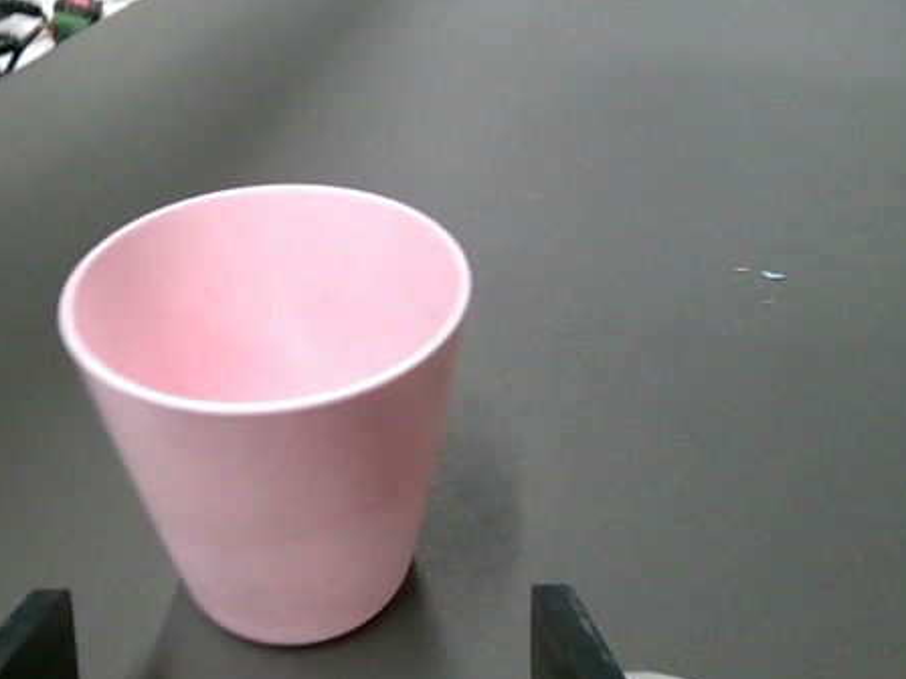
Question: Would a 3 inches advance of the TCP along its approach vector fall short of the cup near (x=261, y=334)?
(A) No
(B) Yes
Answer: A

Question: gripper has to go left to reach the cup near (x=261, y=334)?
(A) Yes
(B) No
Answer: A

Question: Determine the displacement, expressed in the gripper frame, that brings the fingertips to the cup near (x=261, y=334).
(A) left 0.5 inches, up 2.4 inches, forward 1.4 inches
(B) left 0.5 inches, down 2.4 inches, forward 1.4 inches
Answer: A

